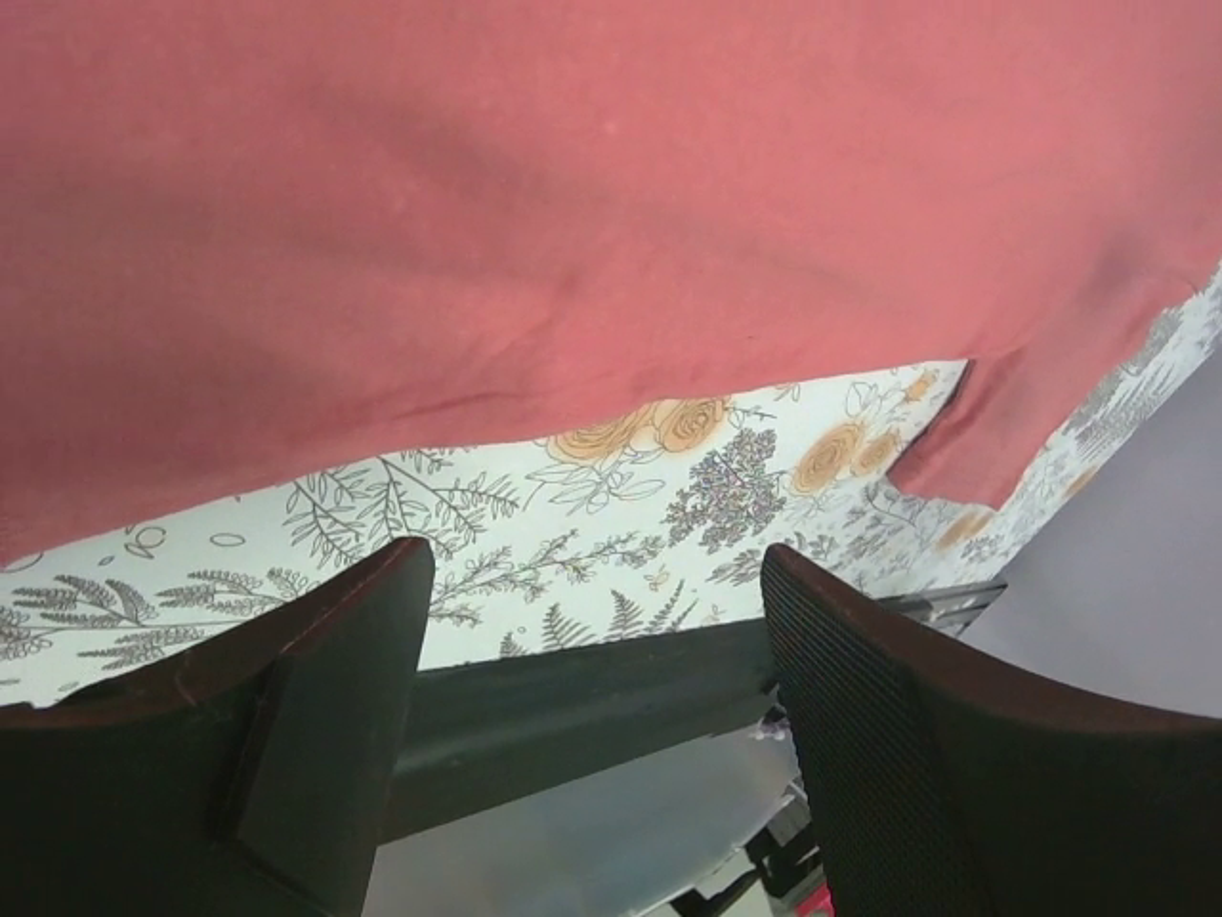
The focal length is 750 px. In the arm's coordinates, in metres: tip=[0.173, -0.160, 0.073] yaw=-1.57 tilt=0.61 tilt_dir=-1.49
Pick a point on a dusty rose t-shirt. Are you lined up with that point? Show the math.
Dusty rose t-shirt: pixel (316, 234)
Where the gripper would land if lowered vertically: (458, 398)
Gap right in the picture ≈ -0.021 m
Gap up in the picture ≈ 0.051 m
Picture right, in the arm's axes = (cos(yaw), sin(yaw)) = (cos(-1.57), sin(-1.57)) = (0.001, -1.000)
Picture up, in the arm's axes = (-sin(yaw), cos(yaw)) = (1.000, 0.001)
Move = gap right × picture right + gap up × picture up = -0.021 × (0.001, -1.000) + 0.051 × (1.000, 0.001) = (0.051, 0.021) m
Goal = tip + move = (0.173, -0.160) + (0.051, 0.021) = (0.224, -0.139) m
Length of the move = √(0.051² + 0.021²) = 0.055 m
Lined up (within 0.02 m)? 0.055 ≥ 0.02, so no
